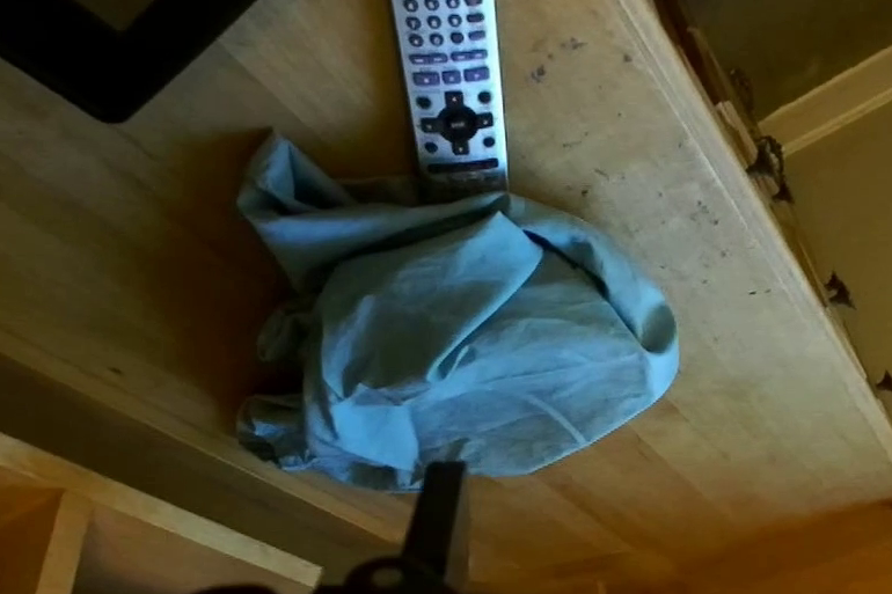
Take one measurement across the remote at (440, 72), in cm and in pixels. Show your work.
True span ~ 5.0 cm
Edge pixels: (402, 76), (499, 67)
Apparent span = sqrt((499 - 402)**2 + (76 - 67)**2) = 97 px
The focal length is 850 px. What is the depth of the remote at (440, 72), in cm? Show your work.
Depth = focal length * true span / apparent span = 850 * 5.0 / 97 = 43.8 cm
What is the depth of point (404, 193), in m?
0.510
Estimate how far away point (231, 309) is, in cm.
58.7
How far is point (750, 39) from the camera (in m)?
1.311
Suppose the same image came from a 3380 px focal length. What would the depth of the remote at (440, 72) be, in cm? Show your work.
Depth = focal length * true span / apparent span = 3380 * 5.0 / 97 = 174.2 cm
